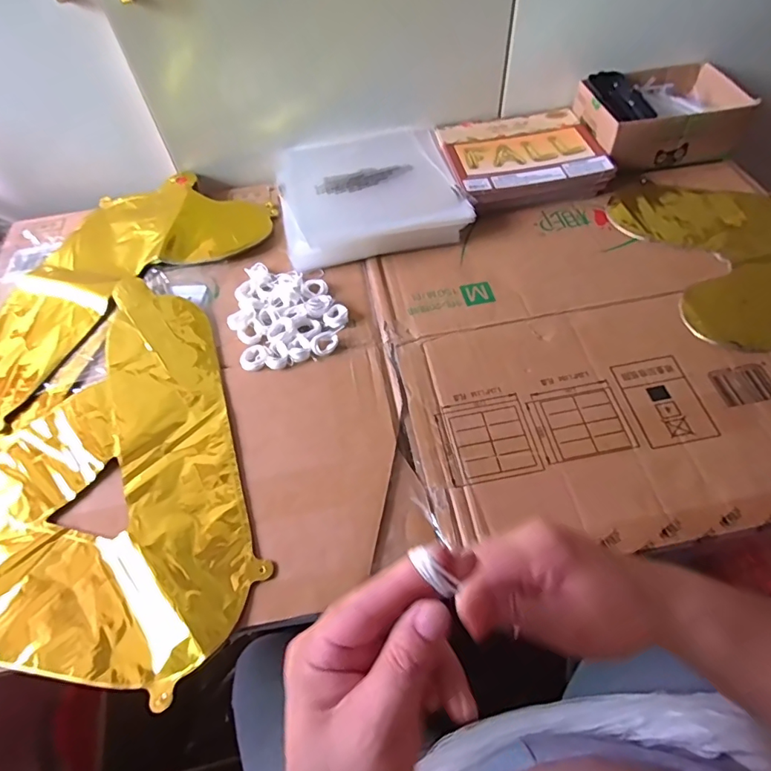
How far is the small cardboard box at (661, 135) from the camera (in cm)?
64.7
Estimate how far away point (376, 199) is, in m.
0.613
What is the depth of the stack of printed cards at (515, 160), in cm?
65.1
